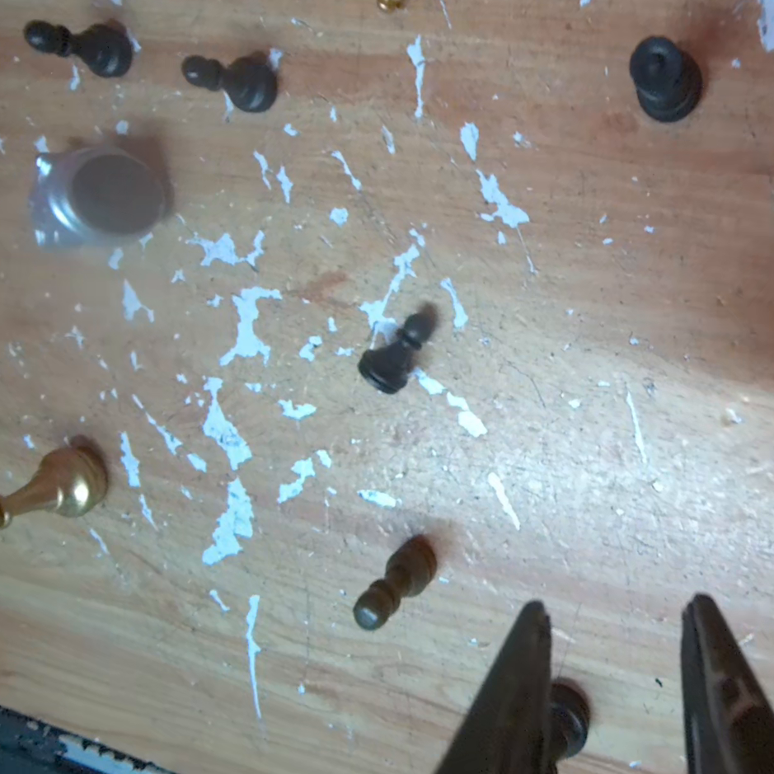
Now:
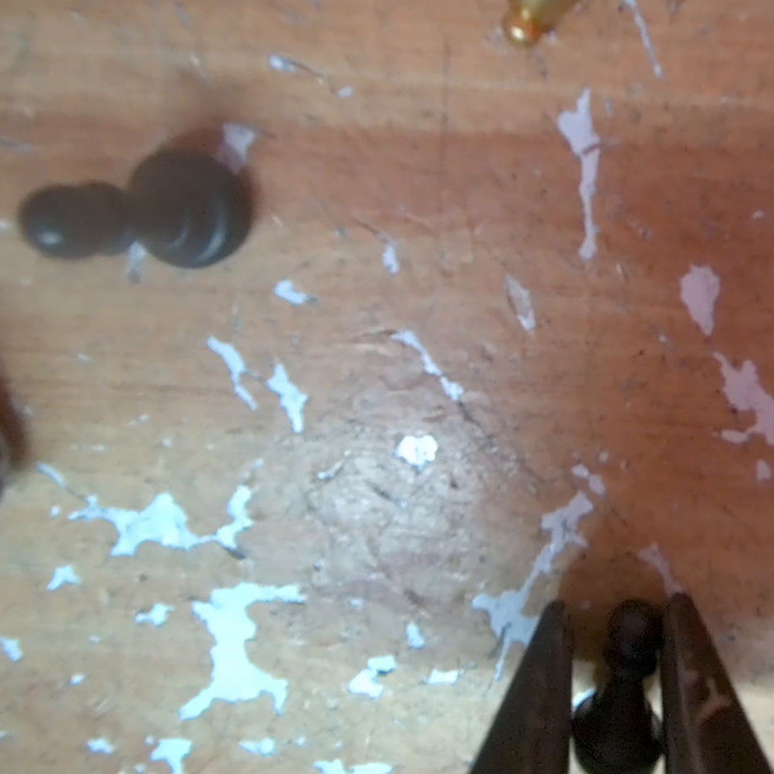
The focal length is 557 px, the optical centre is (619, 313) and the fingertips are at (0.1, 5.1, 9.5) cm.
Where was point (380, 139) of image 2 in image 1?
[332, 56]
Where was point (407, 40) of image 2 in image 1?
[346, 11]
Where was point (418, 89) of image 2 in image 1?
[349, 33]
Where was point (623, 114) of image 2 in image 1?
[435, 46]
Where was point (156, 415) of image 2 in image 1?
[228, 190]
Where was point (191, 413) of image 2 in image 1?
[242, 190]
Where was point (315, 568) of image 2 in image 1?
[288, 280]
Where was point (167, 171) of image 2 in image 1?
[244, 65]
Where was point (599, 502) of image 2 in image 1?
[422, 251]
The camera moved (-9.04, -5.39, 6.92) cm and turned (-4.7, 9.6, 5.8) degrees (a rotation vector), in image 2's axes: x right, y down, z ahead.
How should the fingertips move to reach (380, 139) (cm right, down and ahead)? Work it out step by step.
Same point in image 1: (332, 56)
Lens distortion: small
With the camera's turn undone = (332, 56) rotated by (4.7, -9.6, -5.8) degrees = (152, 4)
Parallax in x = 152 - 380 = -228 px
Pixels from centre = 152 - 619 = -467 px
Depth = (focal length · move right - pixels from centre · move ahead) / parallax = (557 · (-9.04) - (-467) · 6.92) / (-228) = (-5035.28 - (-3231.64)) / (-228) = -1803.64 / (-228) = 7.9 cm
Right of the camera ≈ -3.4 cm
Down from the camera ≈ -2.3 cm
Offset = (right, down, depth) - fingertips = (-3.4, -2.3, 7.9) - (0.1, 5.1, 9.5) = (-3.5, -7.4, -1.6) cm
Between the fingers? no
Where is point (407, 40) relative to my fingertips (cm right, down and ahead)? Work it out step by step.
Same point in image 1: (346, 11)
Lens distortion: small
With the camera's turn undone = (346, 11) rotated by (4.7, -9.6, -5.8) degrees = (161, -51)
Parallax in x = 161 - 407 = -246 px
Pixels from centre = 161 - 619 = -458 px
Depth = (focal length · move right - pixels from centre · move ahead) / parallax = (557 · (-9.04) - (-458) · 6.92) / (-246) = (-5035.28 - (-3169.36)) / (-246) = -1865.92 / (-246) = 7.6 cm
Right of the camera ≈ -2.9 cm
Down from the camera ≈ -3.5 cm
Offset = (right, down, depth) - fingertips = (-2.9, -3.5, 7.6) - (0.1, 5.1, 9.5) = (-3.0, -8.6, -1.9) cm
Between the fingers? no
